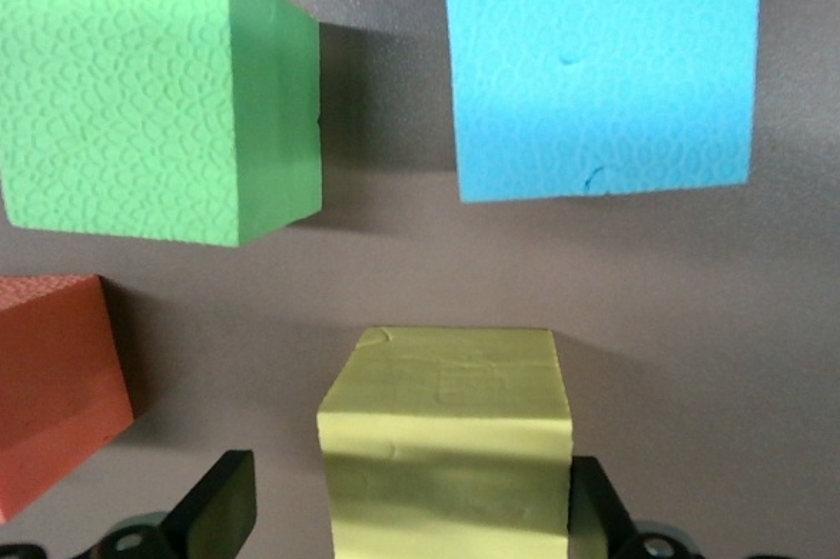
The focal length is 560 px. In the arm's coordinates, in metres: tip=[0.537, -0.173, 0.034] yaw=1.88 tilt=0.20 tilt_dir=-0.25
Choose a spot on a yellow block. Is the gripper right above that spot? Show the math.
Yellow block: pixel (450, 478)
Spot straight below the gripper: (411, 485)
Offset right in the picture ≈ 0.014 m
Offset up in the picture ≈ 0.017 m
Picture right, in the arm's axes = (cos(yaw), sin(yaw)) = (cos(1.88), sin(1.88)) = (-0.304, 0.953)
Picture up, in the arm's axes = (-sin(yaw), cos(yaw)) = (-0.953, -0.304)
Move = offset right * picture right + offset up * picture up = 0.014 * (-0.304, 0.953) + 0.017 * (-0.953, -0.304) = (-0.020, 0.008) m
New position = tip + move = (0.537, -0.173) + (-0.020, 0.008) = (0.517, -0.165) m
Length of the move = sqrt((-0.020)^2 + 0.008^2) = 0.022 m
Lined up (within 0.02 m)? 0.022 >= 0.02, so no
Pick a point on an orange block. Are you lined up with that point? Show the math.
Orange block: pixel (42, 385)
Spot straight below the gripper: (411, 485)
Offset right in the picture ≈ -0.122 m
Offset up in the picture ≈ 0.025 m
Picture right, in the arm's axes = (cos(yaw), sin(yaw)) = (cos(1.88), sin(1.88)) = (-0.304, 0.953)
Picture up, in the arm's axes = (-sin(yaw), cos(yaw)) = (-0.953, -0.304)
Move = offset right * picture right + offset up * picture up = -0.122 * (-0.304, 0.953) + 0.025 * (-0.953, -0.304) = (0.013, -0.124) m
New position = tip + move = (0.537, -0.173) + (0.013, -0.124) = (0.550, -0.297) m
Length of the move = sqrt(0.013^2 + (-0.124)^2) = 0.125 m
Lined up (within 0.02 m)? 0.125 >= 0.02, so no
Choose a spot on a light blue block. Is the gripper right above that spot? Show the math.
Light blue block: pixel (600, 56)
Spot straight below the gripper: (411, 485)
Offset right in the picture ≈ 0.046 m
Offset up in the picture ≈ 0.114 m
Picture right, in the arm's axes = (cos(yaw), sin(yaw)) = (cos(1.88), sin(1.88)) = (-0.304, 0.953)
Picture up, in the arm's axes = (-sin(yaw), cos(yaw)) = (-0.953, -0.304)
Move = offset right * picture right + offset up * picture up = 0.046 * (-0.304, 0.953) + 0.114 * (-0.953, -0.304) = (-0.123, 0.009) m
New position = tip + move = (0.537, -0.173) + (-0.123, 0.009) = (0.414, -0.164) m
Length of the move = sqrt((-0.123)^2 + 0.009^2) = 0.123 m
Lined up (within 0.02 m)? 0.123 >= 0.02, so no
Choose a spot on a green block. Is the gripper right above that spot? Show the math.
Green block: pixel (142, 92)
Spot straight below the gripper: (411, 485)
Offset right in the picture ≈ -0.053 m
Offset up in the picture ≈ 0.111 m
Picture right, in the arm's axes = (cos(yaw), sin(yaw)) = (cos(1.88), sin(1.88)) = (-0.304, 0.953)
Picture up, in the arm's axes = (-sin(yaw), cos(yaw)) = (-0.953, -0.304)
Move = offset right * picture right + offset up * picture up = -0.053 * (-0.304, 0.953) + 0.111 * (-0.953, -0.304) = (-0.090, -0.084) m
New position = tip + move = (0.537, -0.173) + (-0.090, -0.084) = (0.447, -0.257) m
Length of the move = sqrt((-0.090)^2 + (-0.084)^2) = 0.123 m
Lined up (within 0.02 m)? 0.123 >= 0.02, so no
